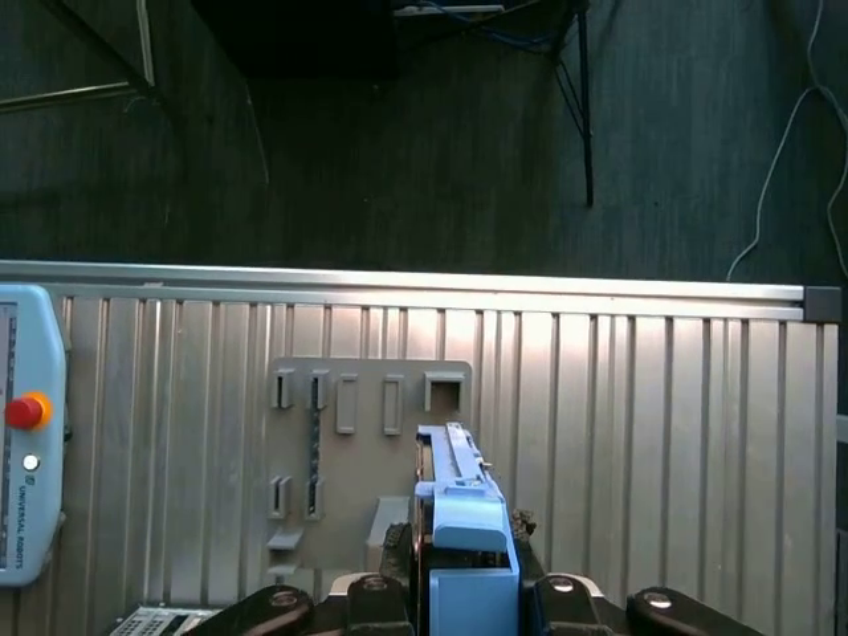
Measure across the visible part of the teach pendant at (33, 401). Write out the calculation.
Real span ≈ 28.8 cm
Edge pixels: (33, 285), (33, 581)
Span in the image = 581 - 285 = 296 px
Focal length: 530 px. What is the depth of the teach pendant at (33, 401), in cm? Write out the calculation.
Depth = focal length · real span / span in the image = 530 · 28.8 / 296 = 51.6 cm
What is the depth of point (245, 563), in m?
0.542
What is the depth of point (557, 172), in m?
1.360
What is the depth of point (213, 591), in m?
0.541
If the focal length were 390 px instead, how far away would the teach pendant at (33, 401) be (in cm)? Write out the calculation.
Depth = focal length · real span / span in the image = 390 · 28.8 / 296 = 37.9 cm
